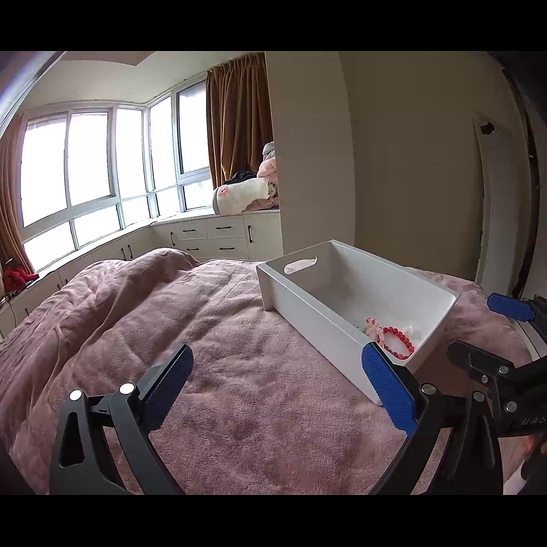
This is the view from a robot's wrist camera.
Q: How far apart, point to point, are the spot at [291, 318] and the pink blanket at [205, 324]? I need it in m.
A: 0.165 m
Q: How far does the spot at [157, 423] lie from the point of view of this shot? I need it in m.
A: 0.063 m
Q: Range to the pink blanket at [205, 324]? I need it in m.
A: 0.385 m
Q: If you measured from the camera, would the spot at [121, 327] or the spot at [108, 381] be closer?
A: The spot at [108, 381]
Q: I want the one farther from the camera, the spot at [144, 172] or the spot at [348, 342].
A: The spot at [144, 172]
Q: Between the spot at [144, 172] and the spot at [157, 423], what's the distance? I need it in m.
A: 3.075 m
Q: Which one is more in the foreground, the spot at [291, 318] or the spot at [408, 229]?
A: The spot at [291, 318]
